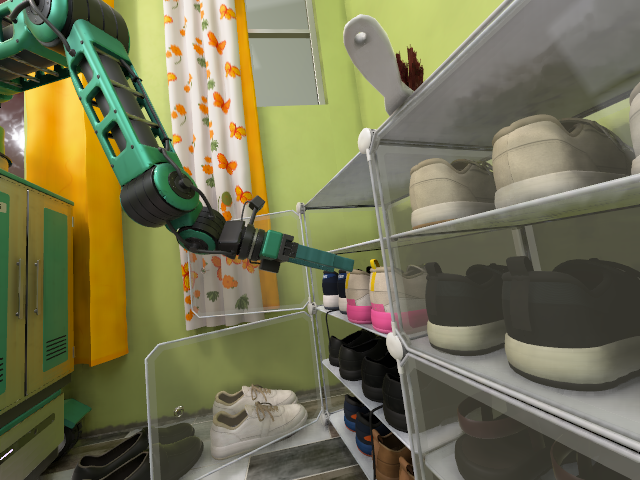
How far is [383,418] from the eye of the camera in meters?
0.448

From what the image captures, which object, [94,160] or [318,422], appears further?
[94,160]

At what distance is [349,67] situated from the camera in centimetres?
109.6

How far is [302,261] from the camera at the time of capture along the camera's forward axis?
0.550 meters

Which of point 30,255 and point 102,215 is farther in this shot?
point 102,215

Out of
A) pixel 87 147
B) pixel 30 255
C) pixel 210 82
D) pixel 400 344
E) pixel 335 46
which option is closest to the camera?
pixel 400 344

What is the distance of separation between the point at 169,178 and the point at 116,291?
2.385ft

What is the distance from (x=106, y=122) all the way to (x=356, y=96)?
974 mm

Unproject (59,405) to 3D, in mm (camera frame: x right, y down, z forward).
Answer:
(-720, 458, 683)

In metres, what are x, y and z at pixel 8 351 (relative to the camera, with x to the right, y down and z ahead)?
(-0.678, 0.243, 0.538)

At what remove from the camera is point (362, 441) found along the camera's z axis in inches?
22.77

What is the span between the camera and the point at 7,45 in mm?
408

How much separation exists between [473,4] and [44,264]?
49.44 inches

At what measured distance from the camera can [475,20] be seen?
576 millimetres

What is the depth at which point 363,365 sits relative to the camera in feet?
1.748

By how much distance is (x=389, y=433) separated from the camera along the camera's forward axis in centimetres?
54.9

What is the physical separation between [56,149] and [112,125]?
74.7 centimetres

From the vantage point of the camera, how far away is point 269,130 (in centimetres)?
101.7

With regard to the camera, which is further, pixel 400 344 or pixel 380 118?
pixel 380 118

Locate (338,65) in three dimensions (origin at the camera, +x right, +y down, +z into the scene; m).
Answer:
(0.082, -0.770, 1.090)

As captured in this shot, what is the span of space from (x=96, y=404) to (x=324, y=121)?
1.329 meters

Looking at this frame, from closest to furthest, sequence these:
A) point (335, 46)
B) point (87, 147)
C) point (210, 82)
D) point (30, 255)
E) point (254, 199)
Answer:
point (254, 199) < point (30, 255) < point (87, 147) < point (210, 82) < point (335, 46)

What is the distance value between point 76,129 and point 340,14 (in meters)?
1.161
